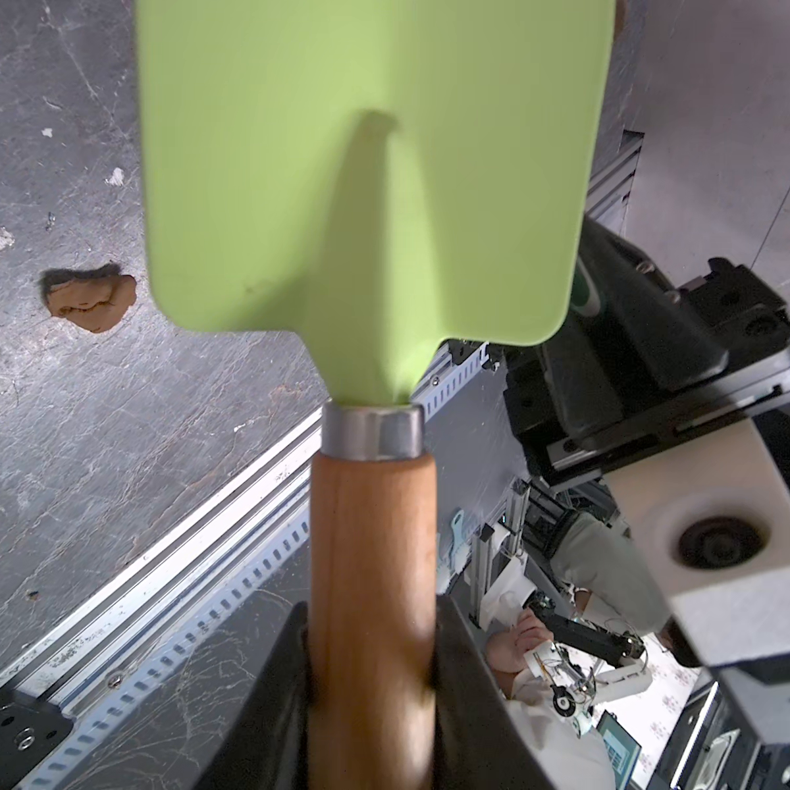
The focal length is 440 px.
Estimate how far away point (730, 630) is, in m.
0.10
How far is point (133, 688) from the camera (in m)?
0.34
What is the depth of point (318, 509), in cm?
6.9
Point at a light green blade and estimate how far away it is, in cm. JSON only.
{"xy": [366, 141], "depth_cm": 6.8}
